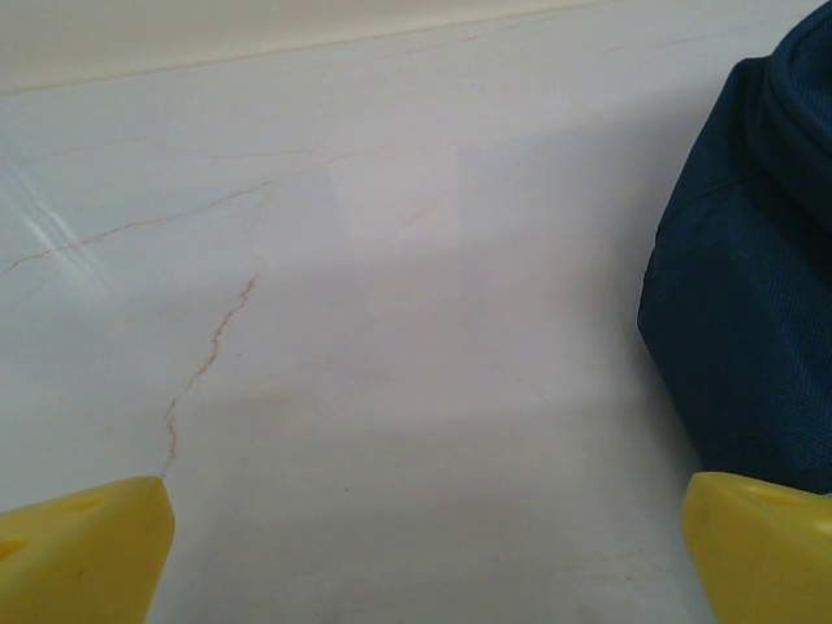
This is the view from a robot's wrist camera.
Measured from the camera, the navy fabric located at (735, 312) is 136 millimeters away.
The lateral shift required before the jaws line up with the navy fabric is 84 millimeters to the right.
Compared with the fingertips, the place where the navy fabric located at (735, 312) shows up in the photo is higher.
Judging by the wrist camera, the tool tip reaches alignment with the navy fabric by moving up.
